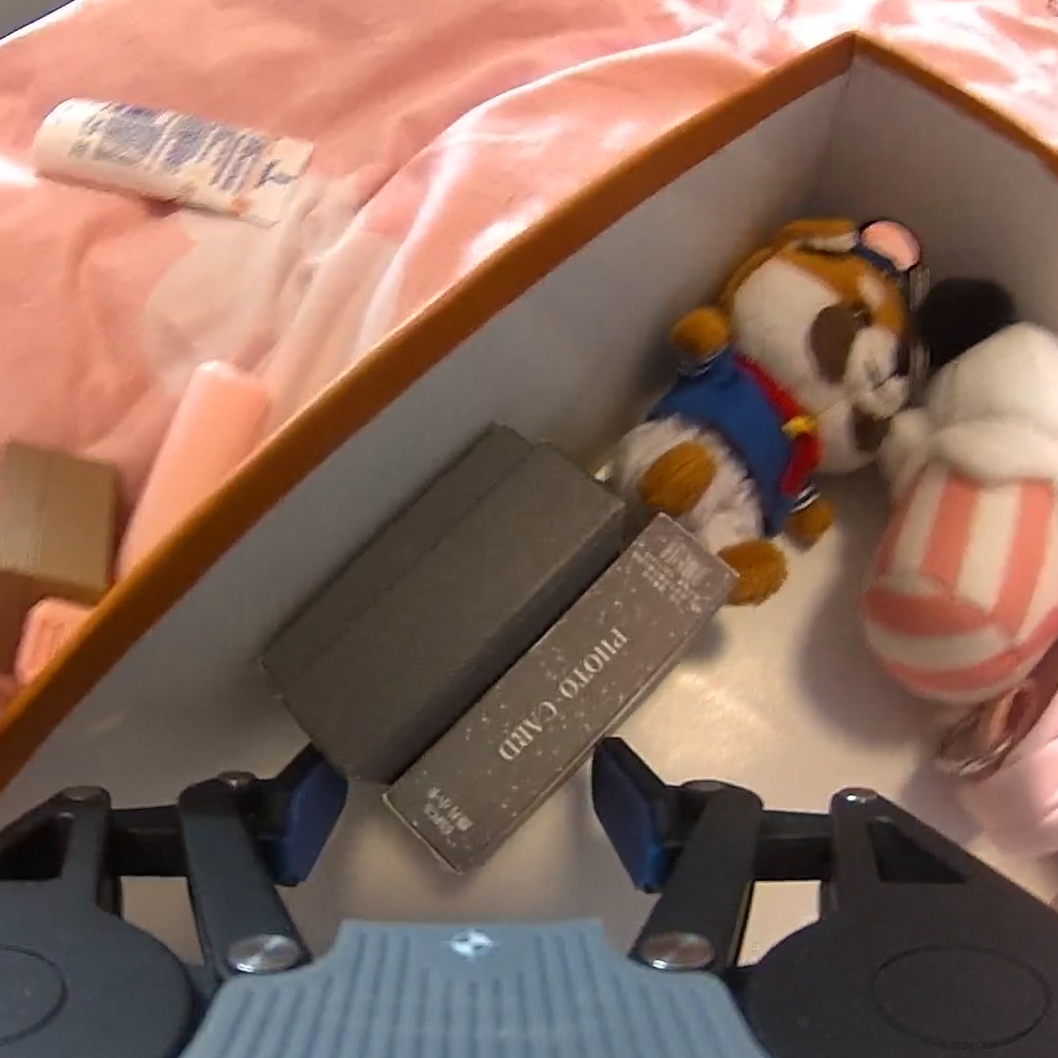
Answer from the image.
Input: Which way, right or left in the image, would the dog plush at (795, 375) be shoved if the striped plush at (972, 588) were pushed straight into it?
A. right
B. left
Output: B
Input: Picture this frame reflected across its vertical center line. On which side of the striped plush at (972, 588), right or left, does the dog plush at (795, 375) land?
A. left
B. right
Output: B
